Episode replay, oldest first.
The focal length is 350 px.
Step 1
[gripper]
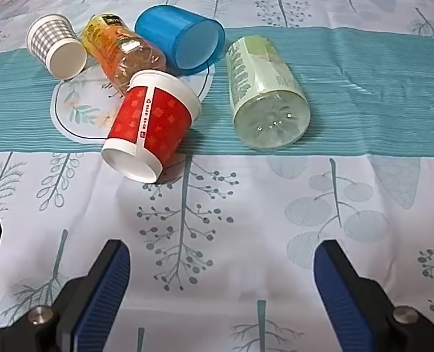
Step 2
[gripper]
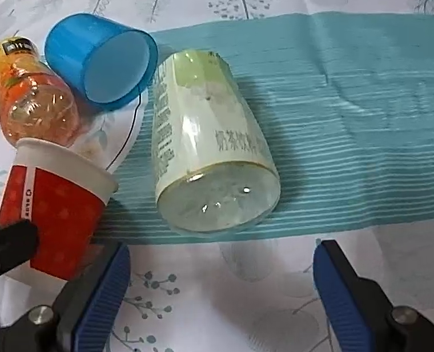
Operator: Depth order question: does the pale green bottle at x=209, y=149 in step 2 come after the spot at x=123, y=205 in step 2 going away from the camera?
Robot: No
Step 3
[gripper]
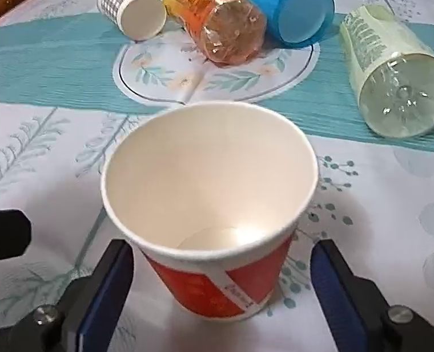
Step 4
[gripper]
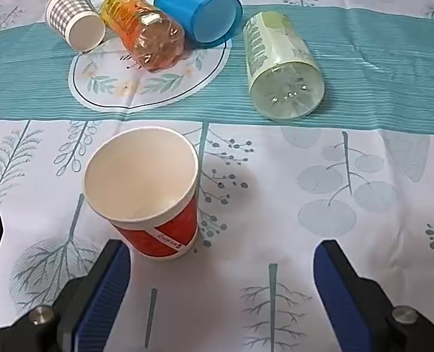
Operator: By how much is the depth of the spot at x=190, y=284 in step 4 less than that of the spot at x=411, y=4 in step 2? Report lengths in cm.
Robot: 6.9 cm
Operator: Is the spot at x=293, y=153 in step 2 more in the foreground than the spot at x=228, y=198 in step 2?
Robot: No
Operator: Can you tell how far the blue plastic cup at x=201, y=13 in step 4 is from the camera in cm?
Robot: Around 34.9 cm
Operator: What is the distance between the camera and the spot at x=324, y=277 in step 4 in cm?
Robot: Around 11.1 cm
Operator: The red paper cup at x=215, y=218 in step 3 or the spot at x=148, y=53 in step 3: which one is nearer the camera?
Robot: The red paper cup at x=215, y=218 in step 3
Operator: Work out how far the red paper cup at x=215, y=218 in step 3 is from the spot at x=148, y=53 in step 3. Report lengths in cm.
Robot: Around 23.3 cm
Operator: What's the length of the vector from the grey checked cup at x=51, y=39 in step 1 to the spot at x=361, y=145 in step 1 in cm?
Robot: Around 37.4 cm
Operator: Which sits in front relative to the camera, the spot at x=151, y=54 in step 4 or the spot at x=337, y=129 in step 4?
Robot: The spot at x=337, y=129 in step 4
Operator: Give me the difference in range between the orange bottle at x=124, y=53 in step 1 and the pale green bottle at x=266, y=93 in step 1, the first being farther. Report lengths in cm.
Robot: Around 6.4 cm
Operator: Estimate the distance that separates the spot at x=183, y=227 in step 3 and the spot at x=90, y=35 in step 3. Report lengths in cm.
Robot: Around 34.4 cm
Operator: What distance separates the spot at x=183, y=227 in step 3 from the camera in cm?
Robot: Around 15.8 cm
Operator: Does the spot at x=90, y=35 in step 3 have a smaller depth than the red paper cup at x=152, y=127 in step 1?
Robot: No
